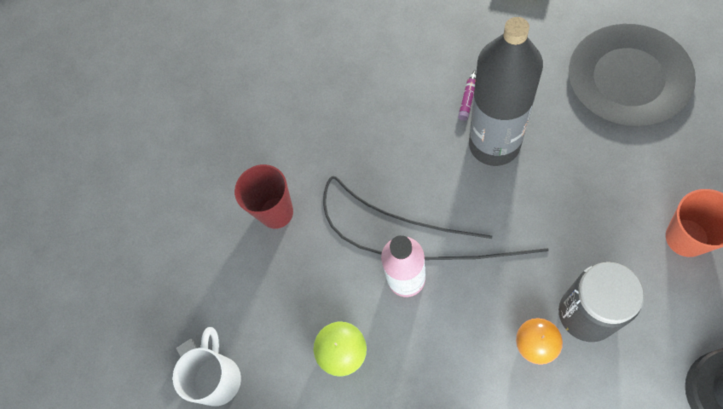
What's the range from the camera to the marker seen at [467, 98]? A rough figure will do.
107 cm
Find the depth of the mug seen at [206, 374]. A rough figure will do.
95 cm
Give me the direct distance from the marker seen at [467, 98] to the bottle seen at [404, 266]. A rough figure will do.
37 cm
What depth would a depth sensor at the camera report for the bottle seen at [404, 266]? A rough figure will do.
85 cm
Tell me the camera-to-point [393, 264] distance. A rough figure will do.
85 cm
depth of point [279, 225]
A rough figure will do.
102 cm
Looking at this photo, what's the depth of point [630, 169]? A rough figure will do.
101 cm
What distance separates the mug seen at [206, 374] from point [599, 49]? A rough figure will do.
86 cm
